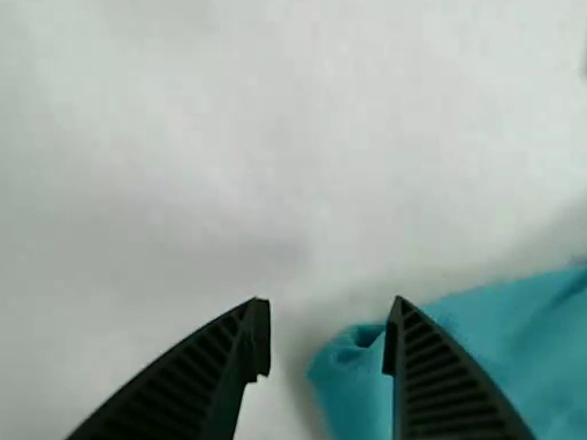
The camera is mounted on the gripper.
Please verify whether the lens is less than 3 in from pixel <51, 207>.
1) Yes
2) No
2)
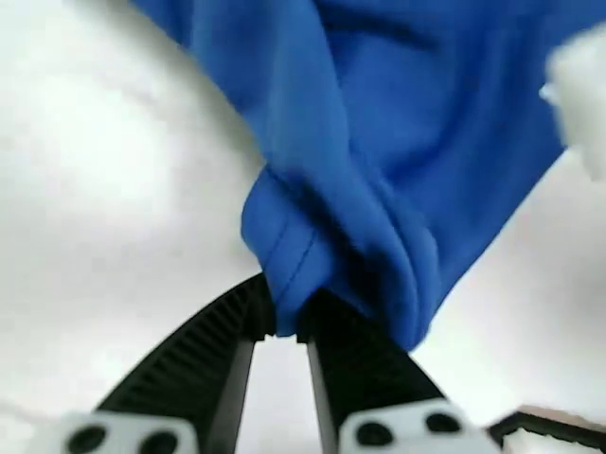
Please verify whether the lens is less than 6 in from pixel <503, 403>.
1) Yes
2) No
2)
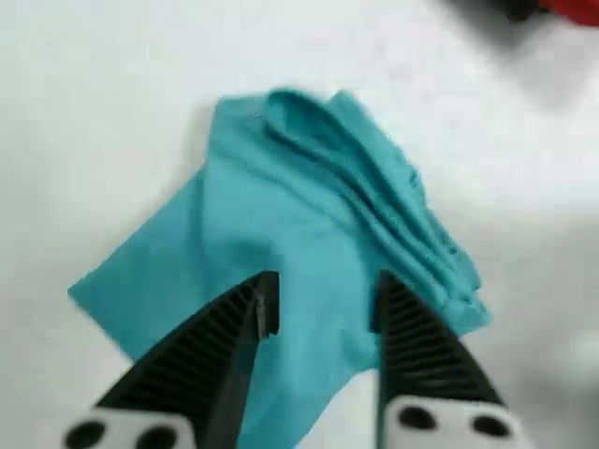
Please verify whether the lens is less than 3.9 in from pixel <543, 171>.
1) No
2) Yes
1)
